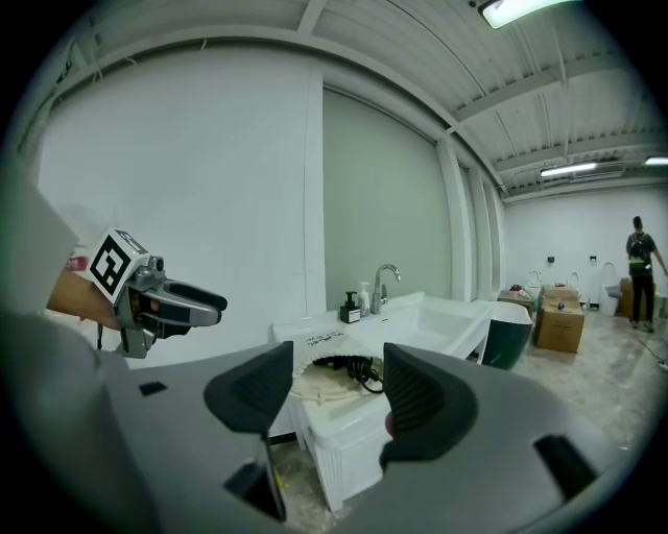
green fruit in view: N.
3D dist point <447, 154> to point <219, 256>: 2492 millimeters.
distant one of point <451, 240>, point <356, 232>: Point <451, 240>.
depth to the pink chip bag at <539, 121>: Not in the image.
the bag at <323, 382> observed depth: 316 millimeters.
